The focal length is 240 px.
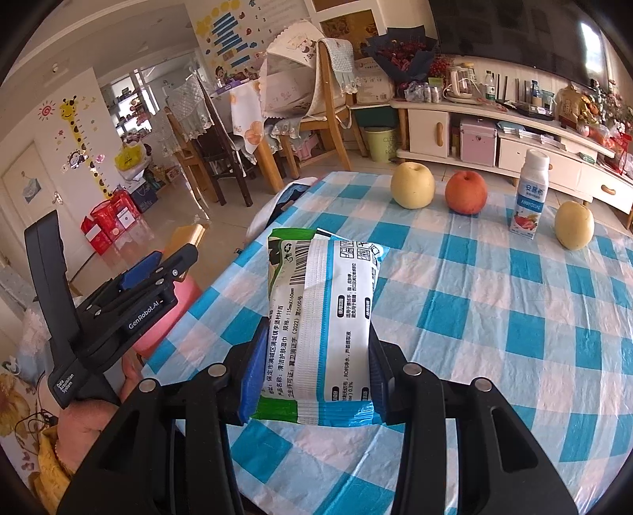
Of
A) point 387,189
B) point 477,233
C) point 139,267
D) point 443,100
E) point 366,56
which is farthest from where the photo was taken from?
point 366,56

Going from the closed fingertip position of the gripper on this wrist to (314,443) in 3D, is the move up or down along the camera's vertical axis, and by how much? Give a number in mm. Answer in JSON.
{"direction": "down", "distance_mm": 135}

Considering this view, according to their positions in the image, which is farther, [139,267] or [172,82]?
[172,82]

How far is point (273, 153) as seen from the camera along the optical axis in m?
1.527

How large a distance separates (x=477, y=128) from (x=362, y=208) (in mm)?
1106

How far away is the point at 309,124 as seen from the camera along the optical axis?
4.322ft

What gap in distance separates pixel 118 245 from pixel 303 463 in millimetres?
2972

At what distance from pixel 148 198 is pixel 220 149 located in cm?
197.9

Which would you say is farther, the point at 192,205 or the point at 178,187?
the point at 178,187

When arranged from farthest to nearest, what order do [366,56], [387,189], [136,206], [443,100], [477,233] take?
[136,206] → [366,56] → [443,100] → [387,189] → [477,233]

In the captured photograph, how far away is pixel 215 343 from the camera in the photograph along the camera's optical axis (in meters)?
0.296

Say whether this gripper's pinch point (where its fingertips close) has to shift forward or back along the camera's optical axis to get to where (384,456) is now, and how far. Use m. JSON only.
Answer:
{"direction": "forward", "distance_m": 0.032}

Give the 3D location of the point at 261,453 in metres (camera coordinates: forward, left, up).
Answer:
(0.184, 0.057, -0.191)

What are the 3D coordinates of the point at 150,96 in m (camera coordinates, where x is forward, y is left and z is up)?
(2.775, 2.961, 2.924)

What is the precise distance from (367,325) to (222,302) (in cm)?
29.4

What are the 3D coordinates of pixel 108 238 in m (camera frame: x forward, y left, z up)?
(2.131, 2.539, 0.287)

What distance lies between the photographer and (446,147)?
1.163 meters

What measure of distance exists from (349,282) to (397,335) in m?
0.165

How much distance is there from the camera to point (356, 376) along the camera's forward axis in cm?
9.6

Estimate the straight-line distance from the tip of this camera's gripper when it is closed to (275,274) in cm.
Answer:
3.8

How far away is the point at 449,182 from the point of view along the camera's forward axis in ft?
1.140

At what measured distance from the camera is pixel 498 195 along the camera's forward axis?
0.367m

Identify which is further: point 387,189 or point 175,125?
point 175,125

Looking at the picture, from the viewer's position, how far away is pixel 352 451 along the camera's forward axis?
173 millimetres

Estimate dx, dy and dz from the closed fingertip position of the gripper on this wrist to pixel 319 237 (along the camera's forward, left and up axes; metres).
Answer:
(0.008, 0.000, 0.051)

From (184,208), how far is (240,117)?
1241mm

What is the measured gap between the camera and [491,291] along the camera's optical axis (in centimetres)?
24.7
